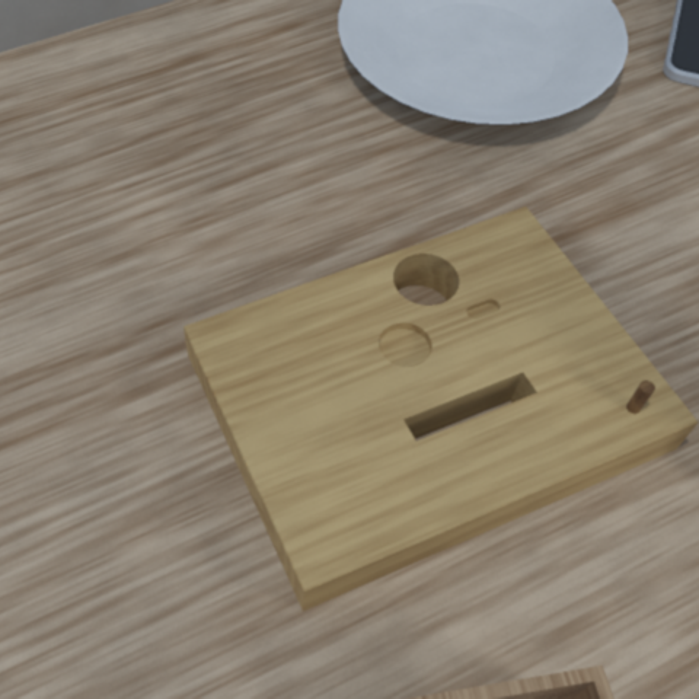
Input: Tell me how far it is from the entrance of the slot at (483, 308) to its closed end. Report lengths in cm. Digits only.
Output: 0.3
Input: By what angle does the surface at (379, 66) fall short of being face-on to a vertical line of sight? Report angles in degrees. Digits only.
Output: 30
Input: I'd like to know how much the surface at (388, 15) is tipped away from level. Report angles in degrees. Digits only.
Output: 27
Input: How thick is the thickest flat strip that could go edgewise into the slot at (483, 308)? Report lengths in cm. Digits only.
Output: 0.7
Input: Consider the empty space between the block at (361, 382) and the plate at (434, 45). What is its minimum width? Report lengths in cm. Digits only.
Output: 6.3
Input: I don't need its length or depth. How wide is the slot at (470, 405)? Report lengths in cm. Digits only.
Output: 1.2
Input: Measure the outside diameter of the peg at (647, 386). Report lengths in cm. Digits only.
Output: 0.6
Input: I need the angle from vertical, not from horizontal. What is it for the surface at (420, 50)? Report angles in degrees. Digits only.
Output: 90
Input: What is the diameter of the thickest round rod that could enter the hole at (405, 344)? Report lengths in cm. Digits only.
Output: 2.4
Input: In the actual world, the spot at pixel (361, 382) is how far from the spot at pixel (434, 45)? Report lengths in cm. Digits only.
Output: 26.7
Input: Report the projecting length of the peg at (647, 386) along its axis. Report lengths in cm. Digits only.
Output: 1.8
